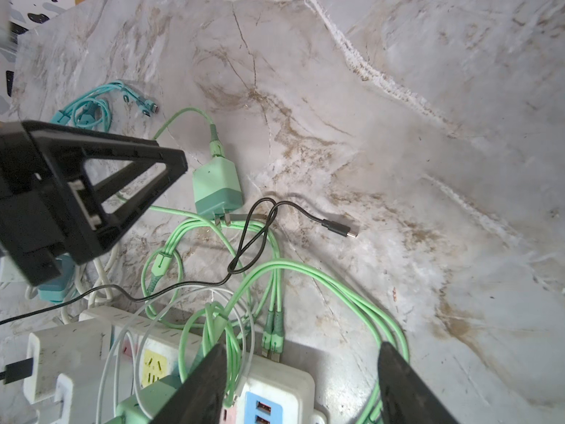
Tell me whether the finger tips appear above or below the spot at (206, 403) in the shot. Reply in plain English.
The finger tips appear above the spot at (206, 403) in the shot.
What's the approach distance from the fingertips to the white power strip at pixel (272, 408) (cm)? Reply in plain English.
Something like 4.0 centimetres.
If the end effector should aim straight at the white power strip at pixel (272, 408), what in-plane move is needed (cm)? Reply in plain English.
Shift 2.3 centimetres left and 11.2 centimetres down.
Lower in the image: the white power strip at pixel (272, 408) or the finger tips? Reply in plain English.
In the image, the white power strip at pixel (272, 408) appears lower than the finger tips.
